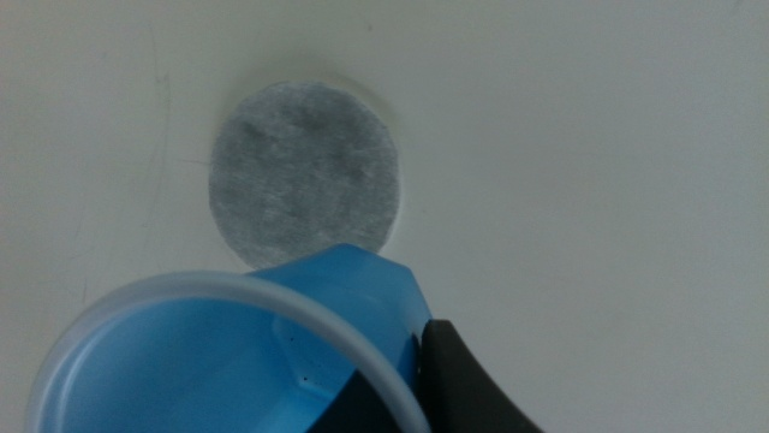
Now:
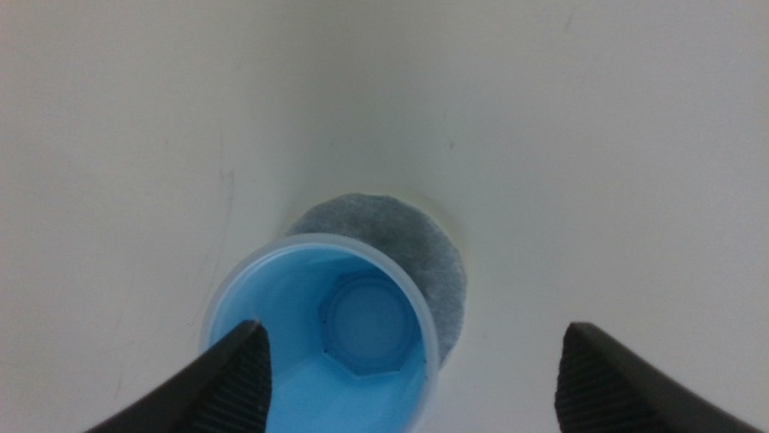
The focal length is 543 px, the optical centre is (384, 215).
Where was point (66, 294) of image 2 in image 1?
[29, 212]
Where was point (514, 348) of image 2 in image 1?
[450, 217]
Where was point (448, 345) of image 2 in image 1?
[389, 220]
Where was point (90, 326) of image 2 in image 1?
[55, 240]
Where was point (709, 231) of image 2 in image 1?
[631, 83]
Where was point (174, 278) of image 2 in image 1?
[126, 186]
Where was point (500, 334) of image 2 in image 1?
[436, 206]
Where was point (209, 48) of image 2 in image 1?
out of view
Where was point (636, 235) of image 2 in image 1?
[558, 94]
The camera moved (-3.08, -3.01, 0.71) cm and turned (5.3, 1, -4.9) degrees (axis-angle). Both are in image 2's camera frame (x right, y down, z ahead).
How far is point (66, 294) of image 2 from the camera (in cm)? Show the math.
In image 1: (29, 212)
Lens distortion: small
Corrected for the turn = (29, 212) rotated by (-5.3, -1, 4.9) degrees = (14, 231)
Shift in y = 231 - 294 = -63 px
Pixels from centre = 231 - 215 = 16 px
Depth = (focal length * move down - pixels from centre * move ahead) / shift = (543 * (-3.01) - 16 * 0.71) / (-63) = (-1634.43 - 11.36) / (-63) = -1645.79 / (-63) = 26.1 cm
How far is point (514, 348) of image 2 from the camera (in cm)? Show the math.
In image 1: (450, 217)
Lens distortion: small
Corrected for the turn = (450, 217) rotated by (-5.3, -1, 4.9) degrees = (438, 273)
Shift in x = 438 - 514 = -76 px
Pixels from centre = 438 - 384 = 54 px
Depth = (focal length * move right - pixels from centre * move ahead) / shift = (543 * (-3.08) - 54 * 0.71) / (-76) = (-1672.44 - 38.34) / (-76) = -1710.78 / (-76) = 22.5 cm
